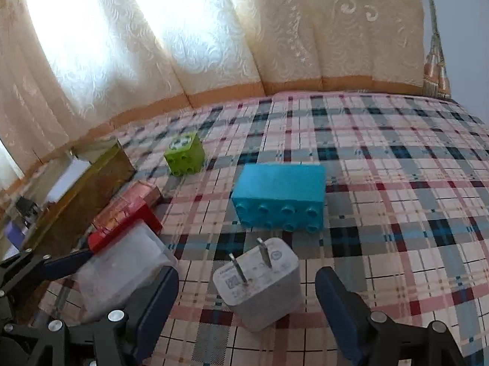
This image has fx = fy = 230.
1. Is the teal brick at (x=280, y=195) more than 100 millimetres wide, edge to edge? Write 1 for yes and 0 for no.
0
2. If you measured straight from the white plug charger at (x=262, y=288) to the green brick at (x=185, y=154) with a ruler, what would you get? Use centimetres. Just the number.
17.6
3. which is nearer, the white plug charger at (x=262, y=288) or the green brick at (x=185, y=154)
white plug charger
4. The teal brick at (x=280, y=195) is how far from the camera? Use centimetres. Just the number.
14.8
